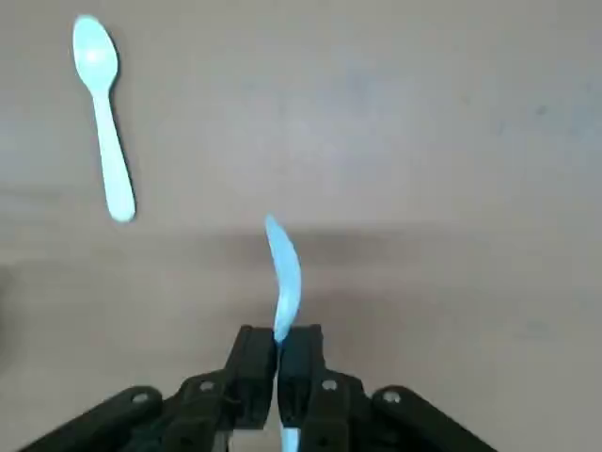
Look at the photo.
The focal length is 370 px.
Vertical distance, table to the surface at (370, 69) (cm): 0
